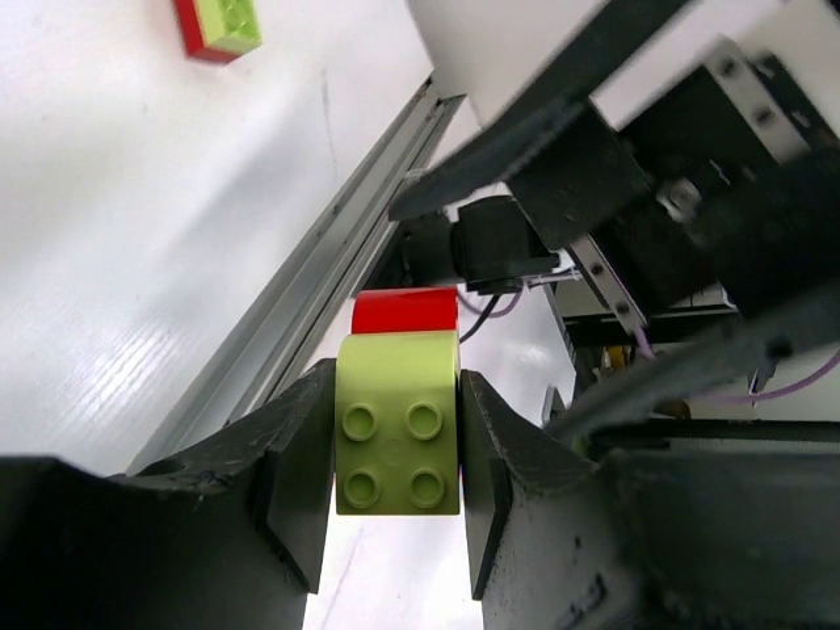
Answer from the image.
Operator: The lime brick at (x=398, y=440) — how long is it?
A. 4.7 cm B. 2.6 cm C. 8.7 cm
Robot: A
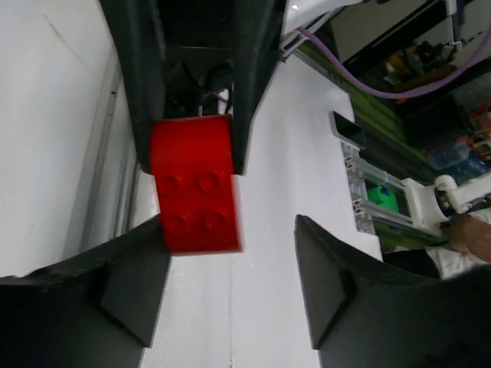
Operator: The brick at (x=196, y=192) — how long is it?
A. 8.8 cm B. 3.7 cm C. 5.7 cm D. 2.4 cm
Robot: C
